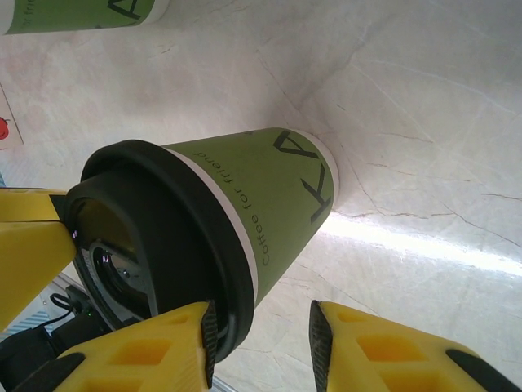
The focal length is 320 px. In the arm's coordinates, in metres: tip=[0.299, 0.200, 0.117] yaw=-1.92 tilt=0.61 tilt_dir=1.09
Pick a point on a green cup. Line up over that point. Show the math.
Green cup: at (20, 15)
Where the gripper would land: (262, 318)
Gap right in the picture ≈ -0.142 m
Gap up in the picture ≈ 0.091 m
Picture right, in the arm's axes = (cos(yaw), sin(yaw)) = (cos(-1.92), sin(-1.92)) = (-0.342, -0.940)
Picture up, in the arm's axes = (-sin(yaw), cos(yaw)) = (0.940, -0.342)
Move = gap right × picture right + gap up × picture up = -0.142 × (-0.342, -0.940) + 0.091 × (0.940, -0.342) = (0.134, 0.102) m
Goal = tip + move = (0.299, 0.200) + (0.134, 0.102) = (0.433, 0.302) m
Length of the move = √(0.134² + 0.102²) = 0.168 m
Lined up before moving (within 0.02 m)? 0.168 ≥ 0.02, so no
